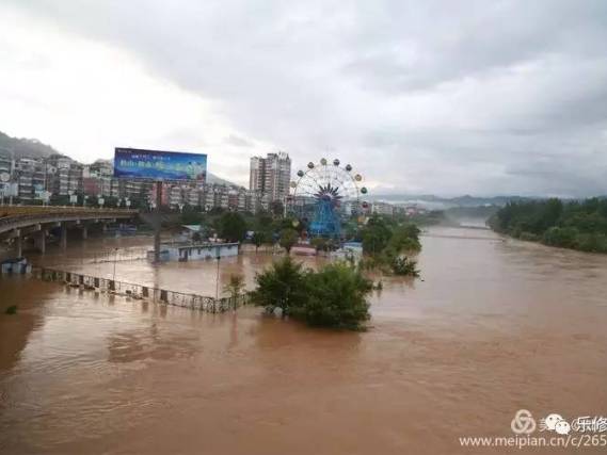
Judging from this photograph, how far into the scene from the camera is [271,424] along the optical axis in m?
11.0

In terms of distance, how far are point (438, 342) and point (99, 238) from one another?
177ft

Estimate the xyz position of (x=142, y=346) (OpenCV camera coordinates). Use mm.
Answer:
(-5120, 3800, 16276)

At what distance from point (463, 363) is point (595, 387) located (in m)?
3.61

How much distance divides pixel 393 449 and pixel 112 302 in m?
16.6

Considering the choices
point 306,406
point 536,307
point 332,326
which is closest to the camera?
point 306,406

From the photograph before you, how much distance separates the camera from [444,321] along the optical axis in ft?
73.4

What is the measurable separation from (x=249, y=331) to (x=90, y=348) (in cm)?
542

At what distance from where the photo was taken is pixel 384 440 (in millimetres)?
10467

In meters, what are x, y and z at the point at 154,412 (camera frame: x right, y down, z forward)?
(-3.28, 4.07, 11.23)

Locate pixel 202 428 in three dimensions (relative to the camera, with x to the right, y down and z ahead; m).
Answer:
(-2.09, 4.16, 10.57)

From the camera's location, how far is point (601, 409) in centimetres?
1276

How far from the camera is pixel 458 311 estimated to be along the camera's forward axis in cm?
2479

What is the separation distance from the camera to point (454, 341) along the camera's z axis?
736 inches

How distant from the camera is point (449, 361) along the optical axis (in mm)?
16101

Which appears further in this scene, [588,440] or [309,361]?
[309,361]

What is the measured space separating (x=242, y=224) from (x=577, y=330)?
37.6m

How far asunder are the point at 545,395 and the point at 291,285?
34.1 ft

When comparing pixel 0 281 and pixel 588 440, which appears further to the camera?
pixel 0 281

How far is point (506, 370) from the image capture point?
609 inches

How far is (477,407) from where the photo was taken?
40.9ft

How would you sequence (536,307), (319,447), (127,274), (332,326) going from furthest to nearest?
(127,274) > (536,307) > (332,326) > (319,447)
